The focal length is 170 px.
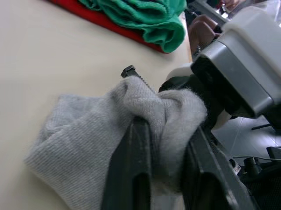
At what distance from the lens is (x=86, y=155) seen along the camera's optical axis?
0.081 m

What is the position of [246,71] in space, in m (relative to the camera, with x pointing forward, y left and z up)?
(0.082, -0.050, 0.016)

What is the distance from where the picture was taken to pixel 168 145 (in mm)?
67

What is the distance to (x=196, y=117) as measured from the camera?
0.071m

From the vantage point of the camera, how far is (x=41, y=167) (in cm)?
7.6

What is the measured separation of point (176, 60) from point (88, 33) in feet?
0.472

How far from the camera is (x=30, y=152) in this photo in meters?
0.077

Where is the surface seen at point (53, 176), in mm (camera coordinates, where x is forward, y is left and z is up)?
(78, 40, -33)

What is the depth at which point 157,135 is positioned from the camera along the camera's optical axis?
0.073 metres

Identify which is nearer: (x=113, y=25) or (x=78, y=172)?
(x=78, y=172)

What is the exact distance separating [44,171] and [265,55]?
0.373 feet

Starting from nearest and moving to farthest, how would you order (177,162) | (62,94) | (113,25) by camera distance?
1. (177,162)
2. (62,94)
3. (113,25)

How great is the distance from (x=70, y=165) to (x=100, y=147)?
0.016m

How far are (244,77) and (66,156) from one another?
0.091 meters

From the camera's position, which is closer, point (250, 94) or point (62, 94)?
point (250, 94)

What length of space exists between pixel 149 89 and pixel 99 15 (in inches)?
7.86

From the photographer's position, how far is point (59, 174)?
78 mm

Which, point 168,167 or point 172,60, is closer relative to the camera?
point 168,167

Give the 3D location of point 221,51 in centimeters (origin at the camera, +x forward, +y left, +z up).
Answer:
(8.4, -4.0, 2.6)

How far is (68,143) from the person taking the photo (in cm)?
7.8

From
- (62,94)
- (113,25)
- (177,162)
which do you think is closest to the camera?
(177,162)

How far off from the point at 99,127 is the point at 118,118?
1.1cm

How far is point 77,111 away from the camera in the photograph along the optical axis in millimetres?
116
